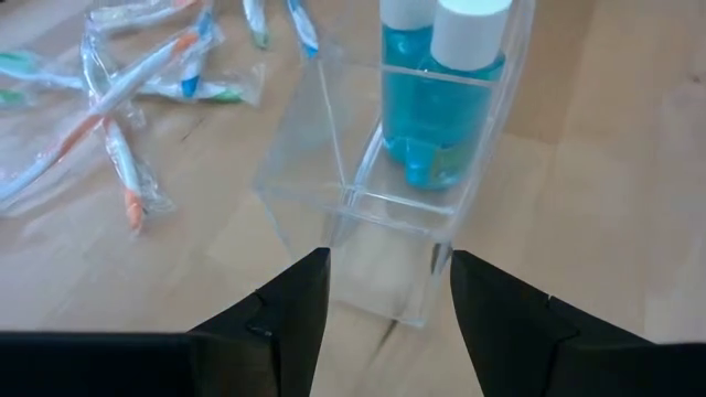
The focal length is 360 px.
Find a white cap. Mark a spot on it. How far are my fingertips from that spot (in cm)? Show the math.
Where the fingertips would meet: at (389, 264), depth ≈ 11.0 cm
White cap: at (469, 21), depth ≈ 11.7 cm
Ahead = object depth − fingertip depth = 11.7 − 11.0 = 0.7 cm
Right of the fingertips ≈ 2.7 cm
Down from the fingertips ≈ -7.9 cm
Distance = √(ahead² + right² + down²) = √(0.7² + 2.7² + (-7.9)²) = 8.4 cm
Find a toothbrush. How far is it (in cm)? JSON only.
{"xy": [126, 84], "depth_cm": 22.4}
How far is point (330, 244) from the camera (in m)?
0.175
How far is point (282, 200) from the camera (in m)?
0.191
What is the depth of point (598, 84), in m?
0.224
